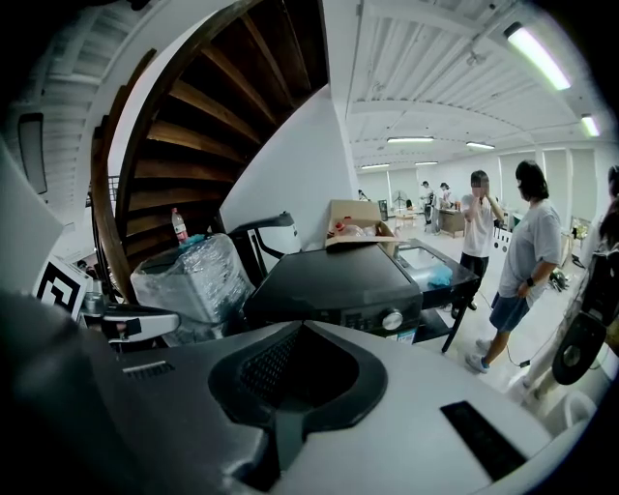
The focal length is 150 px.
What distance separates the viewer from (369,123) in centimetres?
226.1

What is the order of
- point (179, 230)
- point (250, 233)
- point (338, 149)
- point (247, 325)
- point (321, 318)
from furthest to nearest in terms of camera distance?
point (338, 149) → point (250, 233) → point (247, 325) → point (179, 230) → point (321, 318)

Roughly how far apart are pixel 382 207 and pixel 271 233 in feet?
17.200

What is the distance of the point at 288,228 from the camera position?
1360mm

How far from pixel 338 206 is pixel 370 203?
374mm

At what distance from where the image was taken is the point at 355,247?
816mm

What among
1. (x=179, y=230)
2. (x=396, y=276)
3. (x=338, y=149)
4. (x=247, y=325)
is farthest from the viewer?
(x=338, y=149)

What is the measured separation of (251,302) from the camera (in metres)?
0.497

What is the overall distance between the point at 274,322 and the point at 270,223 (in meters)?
0.971

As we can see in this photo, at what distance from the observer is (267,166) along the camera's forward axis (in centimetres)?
152.3

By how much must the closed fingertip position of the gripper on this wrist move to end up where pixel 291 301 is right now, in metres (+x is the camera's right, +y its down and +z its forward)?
(-0.043, 0.115, 0.352)

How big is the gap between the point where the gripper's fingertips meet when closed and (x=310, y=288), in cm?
41.0

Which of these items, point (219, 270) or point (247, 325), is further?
point (247, 325)

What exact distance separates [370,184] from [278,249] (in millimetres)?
5079

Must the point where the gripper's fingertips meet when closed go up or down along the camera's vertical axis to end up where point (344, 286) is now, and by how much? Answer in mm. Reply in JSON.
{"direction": "down", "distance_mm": 72}

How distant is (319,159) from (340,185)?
0.378m

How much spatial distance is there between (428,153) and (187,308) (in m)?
6.928

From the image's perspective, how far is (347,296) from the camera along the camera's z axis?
42.2 cm

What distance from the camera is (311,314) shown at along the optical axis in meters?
0.401

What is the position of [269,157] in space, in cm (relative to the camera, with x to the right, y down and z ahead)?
(-43.0, -105.7, 148.2)

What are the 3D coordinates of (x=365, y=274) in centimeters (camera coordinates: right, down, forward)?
(21.5, 9.2, 51.7)

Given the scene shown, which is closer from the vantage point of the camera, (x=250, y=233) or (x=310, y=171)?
(x=250, y=233)

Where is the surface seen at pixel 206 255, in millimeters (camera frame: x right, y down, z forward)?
(-502, 31, 648)

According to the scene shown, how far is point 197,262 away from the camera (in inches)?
23.46

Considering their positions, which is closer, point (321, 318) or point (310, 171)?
point (321, 318)

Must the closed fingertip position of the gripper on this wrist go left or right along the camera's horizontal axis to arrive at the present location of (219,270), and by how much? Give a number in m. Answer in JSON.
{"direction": "left", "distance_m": 0.461}

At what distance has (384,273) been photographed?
48.8 centimetres
